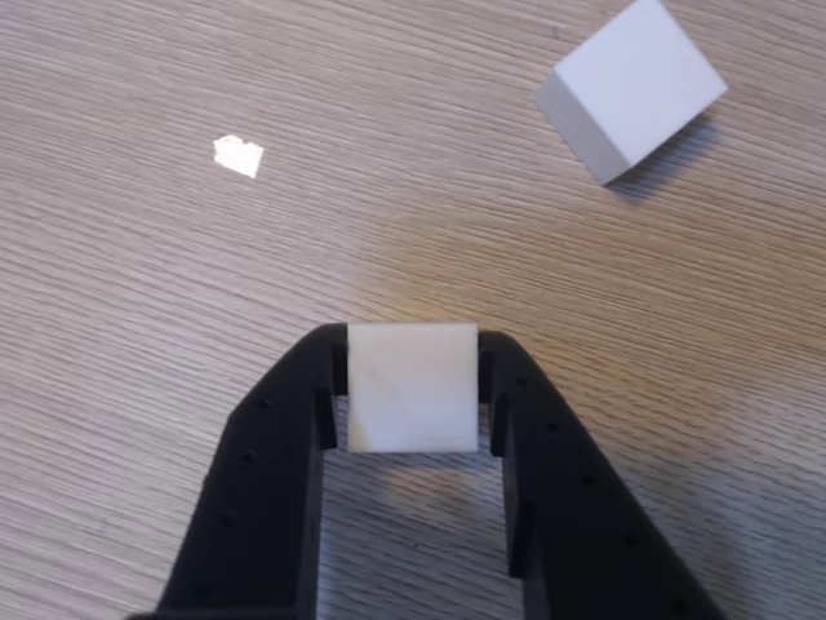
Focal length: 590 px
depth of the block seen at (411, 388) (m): 0.122
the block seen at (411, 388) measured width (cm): 2.7
